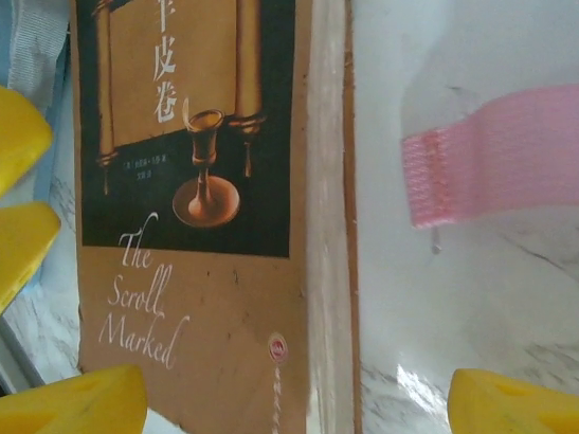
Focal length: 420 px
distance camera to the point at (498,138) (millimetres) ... 105
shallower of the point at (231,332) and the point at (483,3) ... point at (483,3)
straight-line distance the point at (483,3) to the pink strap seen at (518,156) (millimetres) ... 40
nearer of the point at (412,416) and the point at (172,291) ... point at (412,416)
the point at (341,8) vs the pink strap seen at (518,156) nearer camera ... pink strap seen at (518,156)
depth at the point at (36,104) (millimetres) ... 214
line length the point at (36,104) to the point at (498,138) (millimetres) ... 215
